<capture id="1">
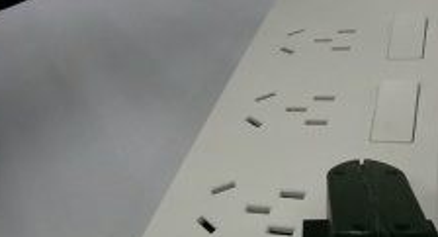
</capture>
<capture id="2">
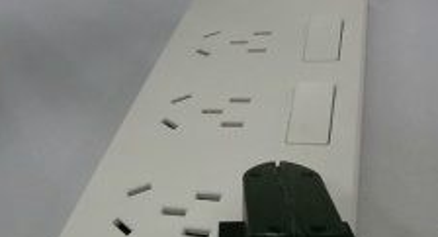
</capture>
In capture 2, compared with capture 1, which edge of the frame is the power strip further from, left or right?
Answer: right
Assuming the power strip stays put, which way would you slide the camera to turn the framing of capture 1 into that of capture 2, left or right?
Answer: right
